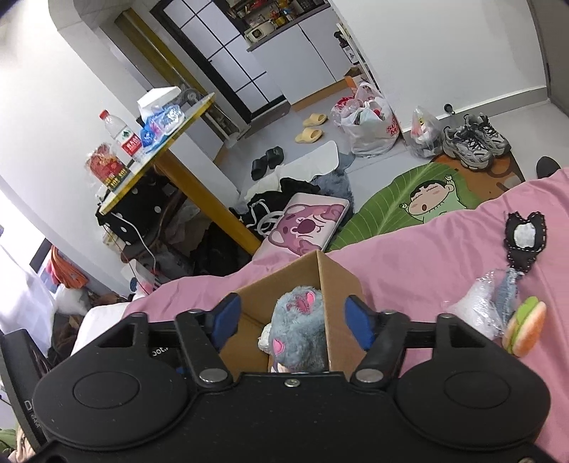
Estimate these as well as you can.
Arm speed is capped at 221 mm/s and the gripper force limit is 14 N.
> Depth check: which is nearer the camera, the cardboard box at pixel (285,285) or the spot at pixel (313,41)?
the cardboard box at pixel (285,285)
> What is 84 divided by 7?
It's 12.
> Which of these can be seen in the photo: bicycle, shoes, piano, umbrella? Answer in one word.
Shoes
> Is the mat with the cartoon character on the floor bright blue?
No, it's mostly green.
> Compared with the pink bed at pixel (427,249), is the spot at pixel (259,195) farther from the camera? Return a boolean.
true
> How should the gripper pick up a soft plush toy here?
Gently, with a light squeeze.
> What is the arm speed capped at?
The arm speed is capped at 221 mm/s.
